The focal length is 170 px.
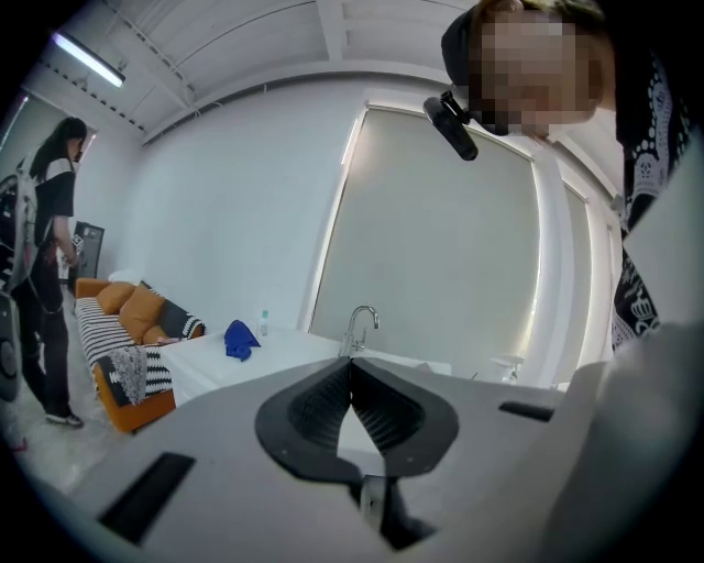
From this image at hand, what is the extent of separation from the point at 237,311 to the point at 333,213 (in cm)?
79.1

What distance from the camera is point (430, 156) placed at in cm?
91.5

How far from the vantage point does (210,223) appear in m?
0.887

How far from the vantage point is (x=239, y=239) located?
85.0 cm

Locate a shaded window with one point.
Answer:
(440, 254)

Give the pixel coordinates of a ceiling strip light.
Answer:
[88, 59]

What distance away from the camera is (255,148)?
0.886 meters

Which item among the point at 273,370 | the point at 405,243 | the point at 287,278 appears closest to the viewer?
the point at 273,370

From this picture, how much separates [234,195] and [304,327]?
933 millimetres

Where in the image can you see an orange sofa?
(132, 329)

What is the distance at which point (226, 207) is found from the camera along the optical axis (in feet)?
2.883

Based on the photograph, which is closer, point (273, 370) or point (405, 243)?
point (273, 370)

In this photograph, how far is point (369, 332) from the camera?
903 mm

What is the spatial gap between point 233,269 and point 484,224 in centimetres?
155.6

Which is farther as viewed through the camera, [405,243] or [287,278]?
[405,243]

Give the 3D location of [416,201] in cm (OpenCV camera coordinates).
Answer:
(41.0, -46.7, 91.4)

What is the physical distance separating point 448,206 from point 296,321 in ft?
3.606

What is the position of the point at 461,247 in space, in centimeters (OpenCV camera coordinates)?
(67.6, -18.5, 87.7)

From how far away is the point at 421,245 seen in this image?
901 mm

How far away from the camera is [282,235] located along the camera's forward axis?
0.816 m
